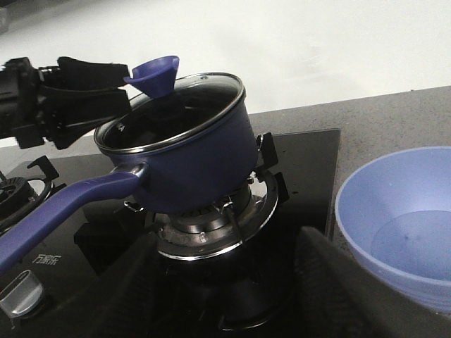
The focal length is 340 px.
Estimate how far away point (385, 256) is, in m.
0.301
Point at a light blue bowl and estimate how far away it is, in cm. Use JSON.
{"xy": [393, 203], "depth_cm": 31.6}
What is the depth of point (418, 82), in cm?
55.3
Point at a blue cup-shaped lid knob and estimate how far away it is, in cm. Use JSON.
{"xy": [153, 77], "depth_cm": 35.7}
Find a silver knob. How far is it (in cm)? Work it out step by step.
Location: (24, 292)
Edge pixels: (10, 283), (33, 308)
Size in pixels = √((33 − 10)² + (308 − 283)²) = 34 px
Real size ≈ 3.9 cm
Depth = focal length × real size / size in pixels = 340 × 3.9 / 34 = 39.0 cm
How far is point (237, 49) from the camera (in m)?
0.598
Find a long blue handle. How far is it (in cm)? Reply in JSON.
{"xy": [29, 232], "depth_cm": 20.9}
